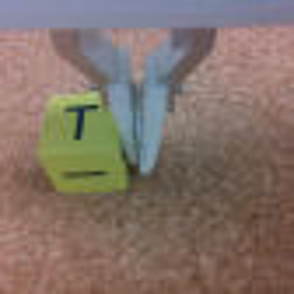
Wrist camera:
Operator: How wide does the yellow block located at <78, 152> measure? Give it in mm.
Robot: About 36 mm, judging by the image.
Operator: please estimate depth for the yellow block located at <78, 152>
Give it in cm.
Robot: The yellow block located at <78, 152> sits about 15.8 cm away.
